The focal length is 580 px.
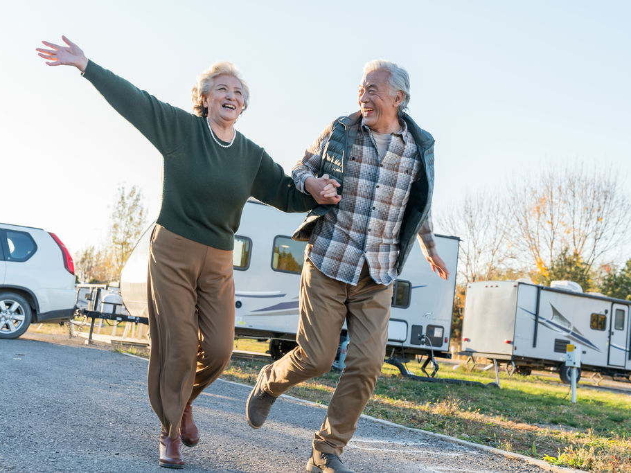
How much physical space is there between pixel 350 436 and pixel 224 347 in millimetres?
815

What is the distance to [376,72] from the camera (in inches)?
129

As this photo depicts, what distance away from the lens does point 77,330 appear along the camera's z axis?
1606cm

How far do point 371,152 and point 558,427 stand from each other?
4499mm

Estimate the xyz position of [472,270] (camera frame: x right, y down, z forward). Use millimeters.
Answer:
(8235, 1777, 30153)

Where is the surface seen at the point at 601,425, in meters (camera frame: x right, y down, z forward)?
(3.23, 2.13, 6.49)

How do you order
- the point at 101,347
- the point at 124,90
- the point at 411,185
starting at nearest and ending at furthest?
the point at 124,90, the point at 411,185, the point at 101,347

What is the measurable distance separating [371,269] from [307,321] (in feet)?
1.48

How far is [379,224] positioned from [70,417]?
2.34 meters

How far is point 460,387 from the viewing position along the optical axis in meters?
10.3

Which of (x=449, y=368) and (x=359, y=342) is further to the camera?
(x=449, y=368)

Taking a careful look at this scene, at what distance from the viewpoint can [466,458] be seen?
382 cm

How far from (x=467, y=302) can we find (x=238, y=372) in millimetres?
10314

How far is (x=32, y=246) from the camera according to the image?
9379 mm

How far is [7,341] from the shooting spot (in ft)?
28.5

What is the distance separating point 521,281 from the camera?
52.0 feet

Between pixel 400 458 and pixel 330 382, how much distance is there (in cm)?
516

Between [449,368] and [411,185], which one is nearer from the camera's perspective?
[411,185]

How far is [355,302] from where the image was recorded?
10.4 feet

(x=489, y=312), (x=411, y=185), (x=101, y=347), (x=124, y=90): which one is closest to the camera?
(x=124, y=90)

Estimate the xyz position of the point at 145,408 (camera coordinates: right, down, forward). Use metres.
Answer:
(-1.28, 1.30, 4.36)

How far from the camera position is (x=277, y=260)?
1085 centimetres

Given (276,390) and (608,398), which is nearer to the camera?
(276,390)
